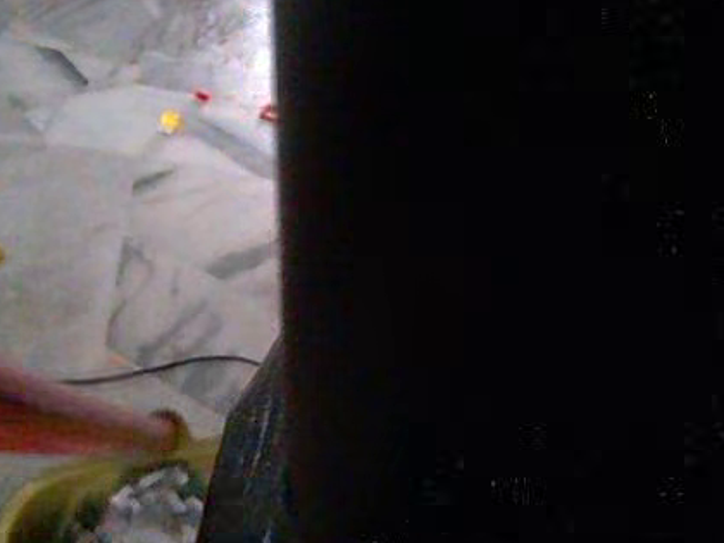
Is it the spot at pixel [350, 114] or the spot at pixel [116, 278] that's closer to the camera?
the spot at pixel [350, 114]
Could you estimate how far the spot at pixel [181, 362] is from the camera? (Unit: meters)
approximately 1.033 m
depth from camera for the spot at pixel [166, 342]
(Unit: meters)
approximately 1.055 m
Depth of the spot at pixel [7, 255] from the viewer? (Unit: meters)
approximately 1.121 m
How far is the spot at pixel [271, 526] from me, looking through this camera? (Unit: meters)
approximately 0.067 m
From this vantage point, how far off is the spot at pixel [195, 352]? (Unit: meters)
approximately 1.051 m
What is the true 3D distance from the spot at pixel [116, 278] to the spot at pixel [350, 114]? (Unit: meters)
approximately 1.149 m
